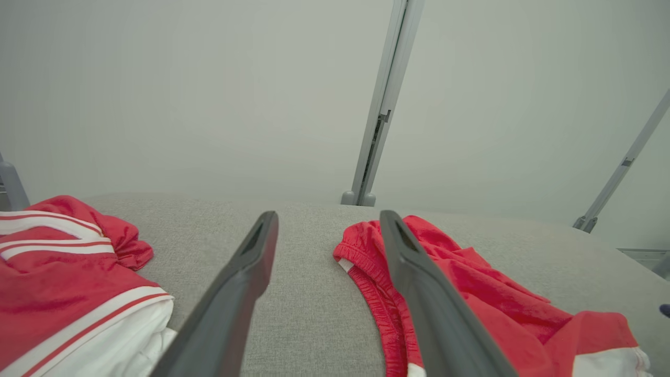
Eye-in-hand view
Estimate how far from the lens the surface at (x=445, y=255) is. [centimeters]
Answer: 28.2 cm
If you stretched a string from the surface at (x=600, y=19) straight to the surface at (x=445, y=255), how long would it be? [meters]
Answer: 0.912 m
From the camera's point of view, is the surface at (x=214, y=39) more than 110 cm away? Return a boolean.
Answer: false
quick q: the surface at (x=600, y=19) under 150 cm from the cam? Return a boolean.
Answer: true
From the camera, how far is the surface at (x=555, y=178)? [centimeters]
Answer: 89.8 cm
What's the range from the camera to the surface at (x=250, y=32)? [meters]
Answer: 0.574 m
